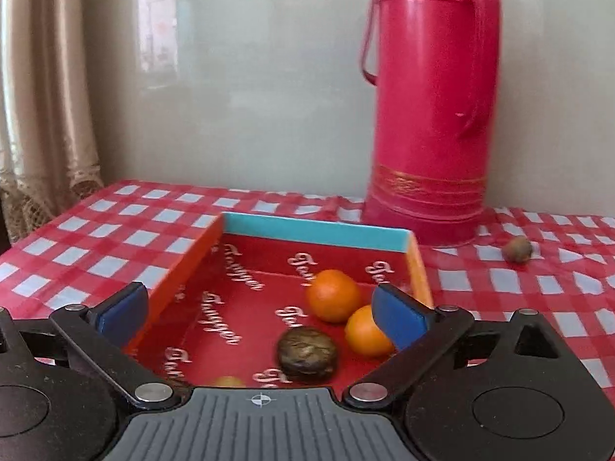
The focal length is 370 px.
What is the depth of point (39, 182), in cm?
53.4
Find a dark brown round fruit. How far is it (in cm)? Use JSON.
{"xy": [306, 354], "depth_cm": 20.9}
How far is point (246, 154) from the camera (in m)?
0.565
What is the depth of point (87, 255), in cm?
36.1
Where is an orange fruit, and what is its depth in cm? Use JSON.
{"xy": [333, 296], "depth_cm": 25.2}
